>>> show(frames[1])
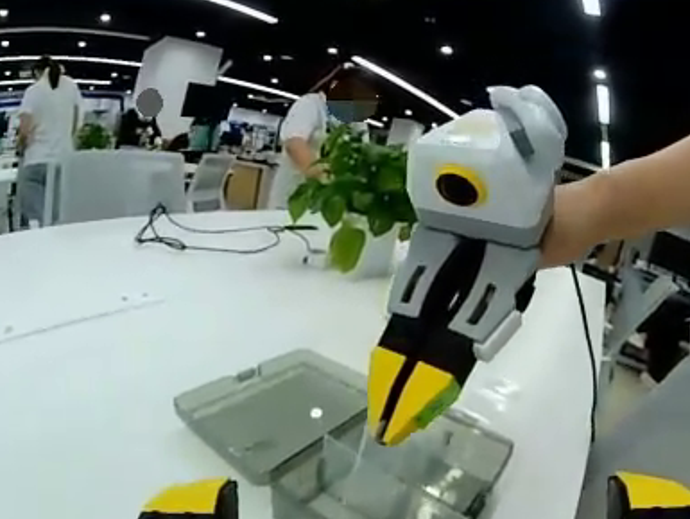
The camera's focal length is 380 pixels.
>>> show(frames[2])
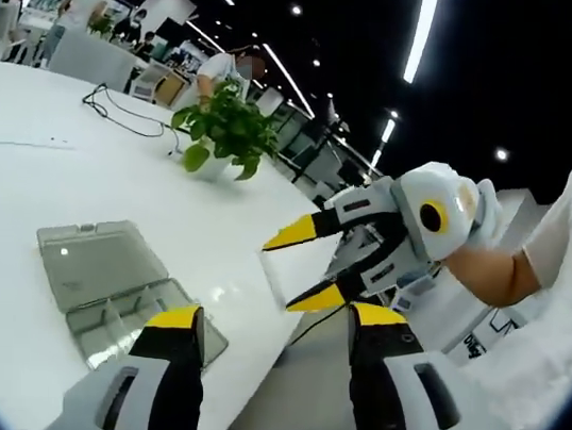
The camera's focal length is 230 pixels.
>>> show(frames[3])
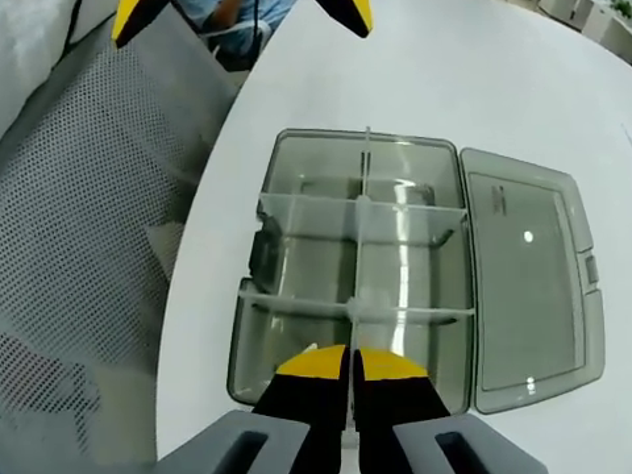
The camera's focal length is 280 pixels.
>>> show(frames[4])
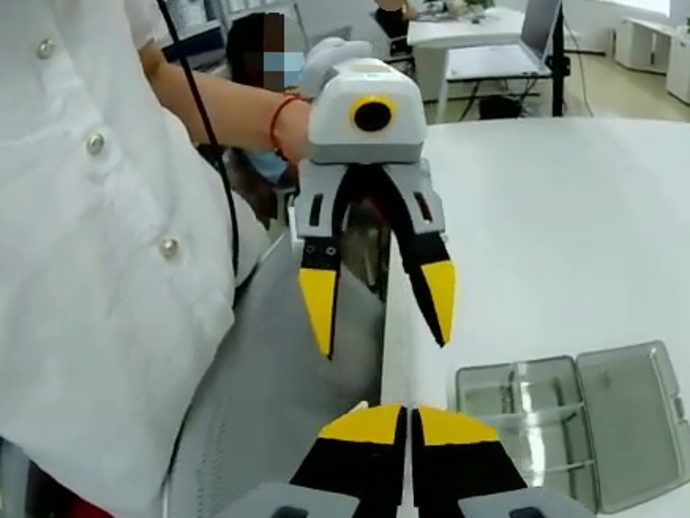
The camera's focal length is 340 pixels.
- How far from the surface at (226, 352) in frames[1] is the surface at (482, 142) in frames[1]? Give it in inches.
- The distance separating the surface at (482, 142) in frames[1] and the surface at (226, 352) in frames[1] is roughly 14.0 inches.
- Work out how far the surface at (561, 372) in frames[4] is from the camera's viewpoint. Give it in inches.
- The distance from the camera to the surface at (561, 372) in frames[4] comes out to 9.9 inches.
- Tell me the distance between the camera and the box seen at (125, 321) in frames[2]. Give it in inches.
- The depth at the box seen at (125, 321) in frames[2] is 7.6 inches.
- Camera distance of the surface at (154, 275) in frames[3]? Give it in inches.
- From where the picture was taken, the surface at (154, 275) in frames[3] is about 8.2 inches away.
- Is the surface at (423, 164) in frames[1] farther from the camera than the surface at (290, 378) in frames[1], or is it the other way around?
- In terms of distance to the camera, between the surface at (423, 164) in frames[1] and the surface at (290, 378) in frames[1] the larger belongs to the surface at (290, 378) in frames[1].
